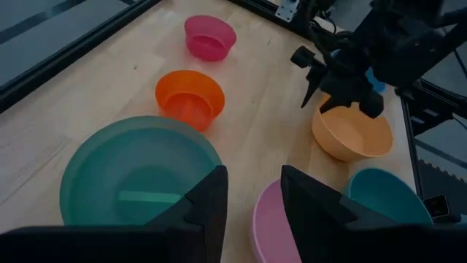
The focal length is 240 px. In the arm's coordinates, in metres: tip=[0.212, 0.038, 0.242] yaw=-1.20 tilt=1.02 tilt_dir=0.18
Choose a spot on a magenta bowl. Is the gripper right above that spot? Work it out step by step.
Magenta bowl: at (273, 242)
Spot straight below the gripper: (185, 261)
Gap right in the image ≈ 0.125 m
Gap up in the image ≈ 0.031 m
Image right, in the arm's axes = (cos(yaw), sin(yaw)) = (cos(-1.20), sin(-1.20)) = (0.362, -0.932)
Image up, in the arm's axes = (-sin(yaw), cos(yaw)) = (0.932, 0.362)
Move = gap right × image right + gap up × image up = 0.125 × (0.362, -0.932) + 0.031 × (0.932, 0.362) = (0.074, -0.105) m
Target = tip + move = (0.212, 0.038) + (0.074, -0.105) = (0.286, -0.067) m
Distance to move = √(0.074² + (-0.105)²) = 0.128 m
Lined up (within 0.02 m)? 0.128 ≥ 0.02, so no
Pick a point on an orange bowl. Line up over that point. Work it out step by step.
Orange bowl: at (190, 98)
Spot straight below the gripper: (185, 261)
Gap right in the image ≈ -0.027 m, ignoring height (the point only appears right of the landing spot because of the viewpoint)
Gap up in the image ≈ 0.275 m
Image right, in the arm's axes = (cos(yaw), sin(yaw)) = (cos(-1.20), sin(-1.20)) = (0.362, -0.932)
Image up, in the arm's axes = (-sin(yaw), cos(yaw)) = (0.932, 0.362)
Move = gap right × image right + gap up × image up = -0.027 × (0.362, -0.932) + 0.275 × (0.932, 0.362) = (0.247, 0.125) m
Target = tip + move = (0.212, 0.038) + (0.247, 0.125) = (0.459, 0.163) m
Distance to move = √(0.247² + 0.125²) = 0.277 m
Lined up before the move (within 0.02 m)? 0.277 ≥ 0.02, so no
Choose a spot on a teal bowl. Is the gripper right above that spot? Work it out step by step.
Teal bowl: at (375, 188)
Spot straight below the gripper: (185, 261)
Gap right in the image ≈ 0.321 m
Gap up in the image ≈ 0.126 m
Image right, in the arm's axes = (cos(yaw), sin(yaw)) = (cos(-1.20), sin(-1.20)) = (0.362, -0.932)
Image up, in the arm's axes = (-sin(yaw), cos(yaw)) = (0.932, 0.362)
Move = gap right × image right + gap up × image up = 0.321 × (0.362, -0.932) + 0.126 × (0.932, 0.362) = (0.234, -0.254) m
Target = tip + move = (0.212, 0.038) + (0.234, -0.254) = (0.446, -0.216) m
Distance to move = √(0.234² + (-0.254)²) = 0.345 m
Lined up (within 0.02 m)? 0.345 ≥ 0.02, so no
